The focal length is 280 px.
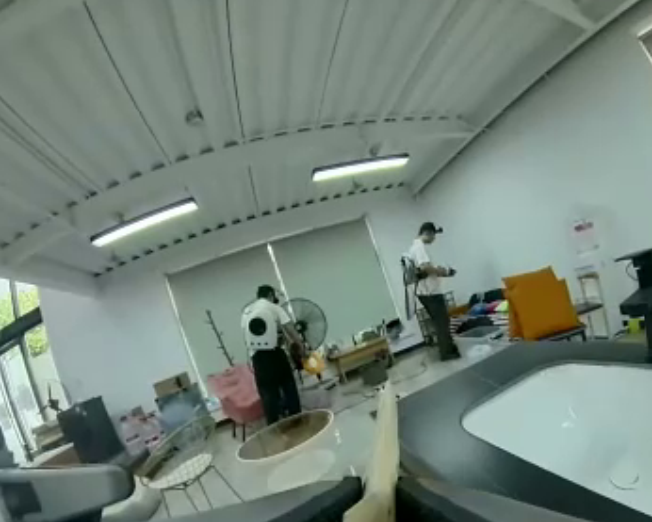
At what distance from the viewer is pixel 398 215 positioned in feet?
17.34

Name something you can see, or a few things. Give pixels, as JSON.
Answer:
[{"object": "white basin", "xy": [649, 440]}, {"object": "flat tan packet", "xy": [379, 496]}]

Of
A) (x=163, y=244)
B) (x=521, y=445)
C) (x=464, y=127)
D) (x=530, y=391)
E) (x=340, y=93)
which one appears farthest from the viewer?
(x=163, y=244)

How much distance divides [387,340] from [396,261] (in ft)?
4.97

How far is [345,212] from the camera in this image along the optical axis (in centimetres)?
517.1

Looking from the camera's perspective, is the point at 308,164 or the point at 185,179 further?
the point at 308,164

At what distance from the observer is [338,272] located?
16.354 ft

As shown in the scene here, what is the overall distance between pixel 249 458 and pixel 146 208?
10.386 ft

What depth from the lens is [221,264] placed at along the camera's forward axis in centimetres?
478.0

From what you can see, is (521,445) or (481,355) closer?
(521,445)

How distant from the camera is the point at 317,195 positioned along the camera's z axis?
15.808ft

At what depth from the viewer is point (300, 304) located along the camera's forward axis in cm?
414.5

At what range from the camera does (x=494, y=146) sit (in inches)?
132.68

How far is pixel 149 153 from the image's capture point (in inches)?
102.67

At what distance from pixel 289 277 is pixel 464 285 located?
117.37 inches

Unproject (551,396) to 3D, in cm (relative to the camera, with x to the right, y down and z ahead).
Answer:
(39.0, 21.8, 35.7)

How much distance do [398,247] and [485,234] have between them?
165.6 centimetres

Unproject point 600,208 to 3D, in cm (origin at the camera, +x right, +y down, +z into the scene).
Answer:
(262.2, -71.1, 210.8)
